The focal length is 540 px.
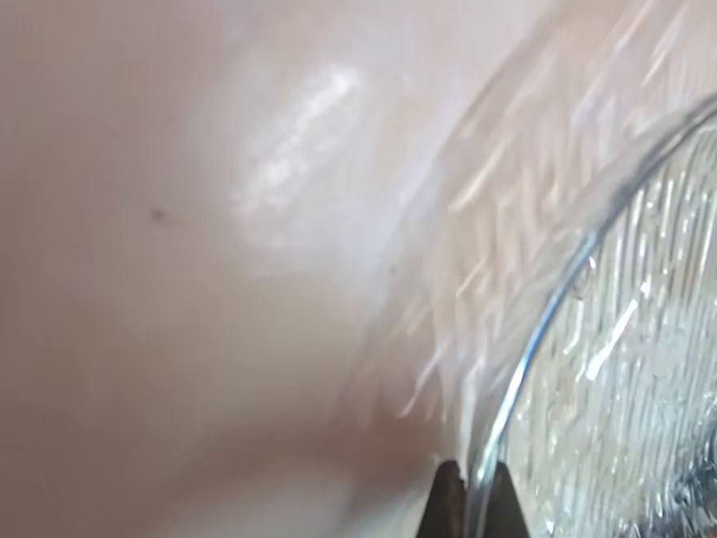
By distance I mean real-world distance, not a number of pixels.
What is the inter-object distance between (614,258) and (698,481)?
0.331 feet

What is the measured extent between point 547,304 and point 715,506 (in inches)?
4.75

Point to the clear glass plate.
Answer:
(712, 330)

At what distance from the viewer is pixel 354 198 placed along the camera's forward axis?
7.1cm

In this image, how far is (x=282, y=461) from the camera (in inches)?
3.38

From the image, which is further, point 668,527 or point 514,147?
point 668,527

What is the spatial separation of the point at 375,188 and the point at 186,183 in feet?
0.074

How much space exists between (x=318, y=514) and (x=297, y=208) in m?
0.050

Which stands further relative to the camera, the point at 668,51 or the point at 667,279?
the point at 667,279

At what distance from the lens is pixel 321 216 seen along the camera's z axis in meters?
0.070

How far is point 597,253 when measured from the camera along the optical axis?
10.0 cm

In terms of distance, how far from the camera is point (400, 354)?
0.288 ft

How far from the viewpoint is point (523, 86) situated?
7.4cm

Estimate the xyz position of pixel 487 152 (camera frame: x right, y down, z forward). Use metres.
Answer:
(0.019, -0.016, 0.077)

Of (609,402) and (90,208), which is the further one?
(609,402)

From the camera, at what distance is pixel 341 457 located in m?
0.092

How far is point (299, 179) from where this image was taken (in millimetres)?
66

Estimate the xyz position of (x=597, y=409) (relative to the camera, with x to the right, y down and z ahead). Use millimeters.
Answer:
(55, 30, 122)
